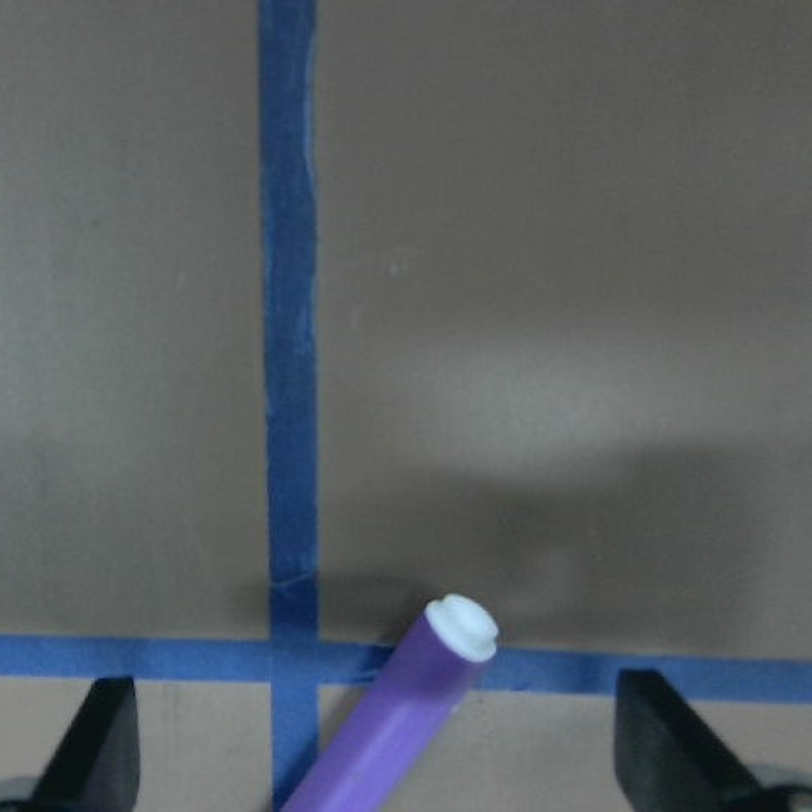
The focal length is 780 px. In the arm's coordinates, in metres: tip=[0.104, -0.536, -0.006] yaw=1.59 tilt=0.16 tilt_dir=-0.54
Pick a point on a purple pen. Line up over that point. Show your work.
Purple pen: at (444, 655)
Spot straight below the gripper: (371, 689)
Gap right in the image ~ 0.013 m
Gap up in the image ~ 0.015 m
Image right, in the arm's axes = (cos(yaw), sin(yaw)) = (cos(1.59), sin(1.59)) = (-0.019, 1.000)
Image up, in the arm's axes = (-sin(yaw), cos(yaw)) = (-1.000, -0.019)
Move = gap right * image right + gap up * image up = 0.013 * (-0.019, 1.000) + 0.015 * (-1.000, -0.019) = (-0.015, 0.013) m
Goal = tip + move = (0.104, -0.536) + (-0.015, 0.013) = (0.089, -0.523) m
Length of the move = sqrt((-0.015)**2 + 0.013**2) = 0.01985 m
Lined up to begin with (within 0.02 m)? 0.01985 < 0.02, so yes
